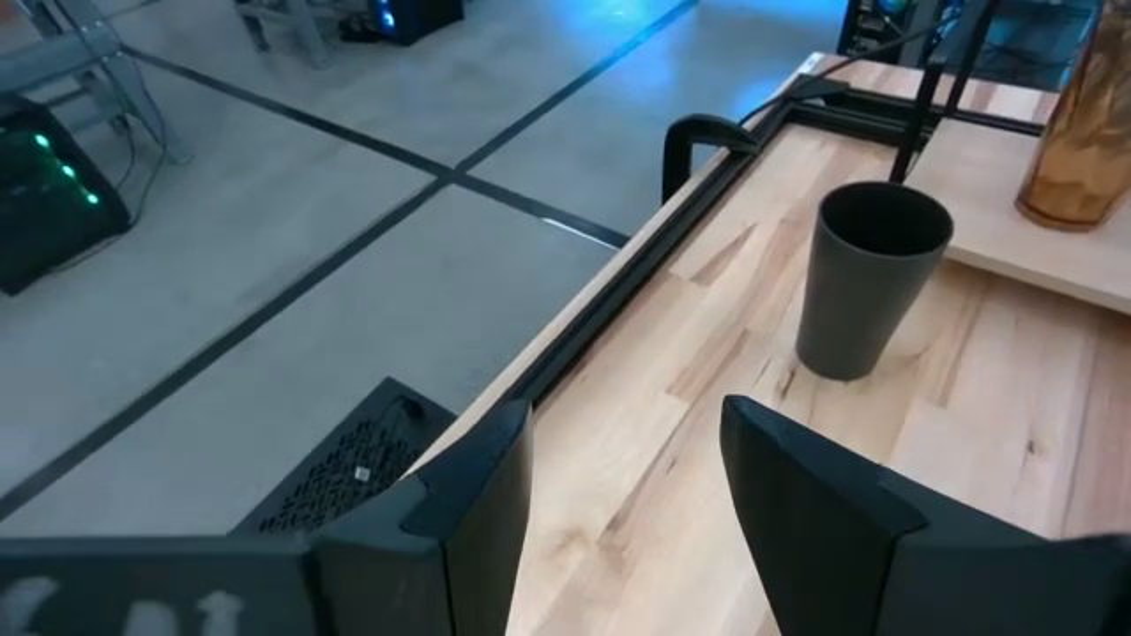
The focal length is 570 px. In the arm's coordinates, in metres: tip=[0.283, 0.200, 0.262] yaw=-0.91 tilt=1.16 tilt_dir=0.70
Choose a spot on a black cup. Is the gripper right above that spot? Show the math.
Black cup: at (886, 227)
Spot straight below the gripper: below the picture
Offset right in the picture ≈ 0.194 m
Offset up in the picture ≈ 0.263 m
Picture right, in the arm's axes = (cos(yaw), sin(yaw)) = (cos(-0.91), sin(-0.91)) = (0.614, -0.790)
Picture up, in the arm's axes = (-sin(yaw), cos(yaw)) = (0.790, 0.614)
Move = offset right × picture right + offset up × picture up = 0.194 × (0.614, -0.790) + 0.263 × (0.790, 0.614) = (0.327, 0.008) m
Target = tip + move = (0.283, 0.200) + (0.327, 0.008) = (0.610, 0.208) m
Length of the move = √(0.327² + 0.008²) = 0.327 m
Lined up (within 0.02 m)? 0.327 ≥ 0.02, so no
